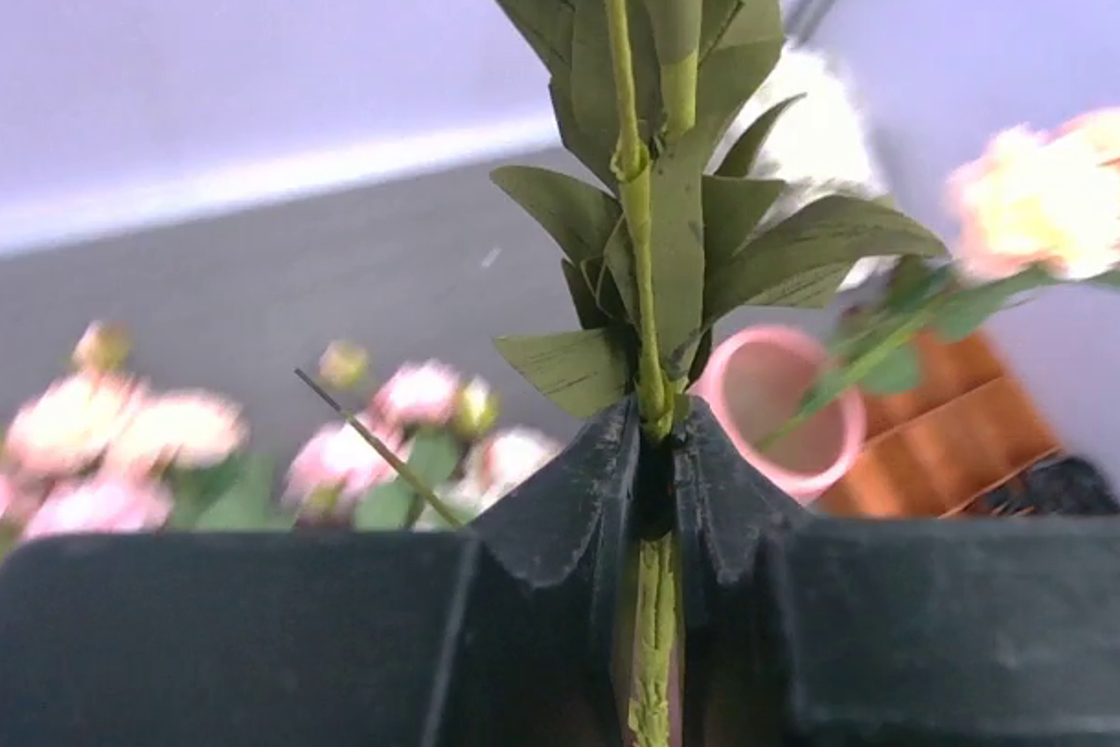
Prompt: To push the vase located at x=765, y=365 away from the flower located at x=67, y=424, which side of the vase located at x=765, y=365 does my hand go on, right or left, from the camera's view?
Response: Left

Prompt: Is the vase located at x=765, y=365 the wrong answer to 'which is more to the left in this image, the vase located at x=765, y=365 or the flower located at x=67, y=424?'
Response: Yes

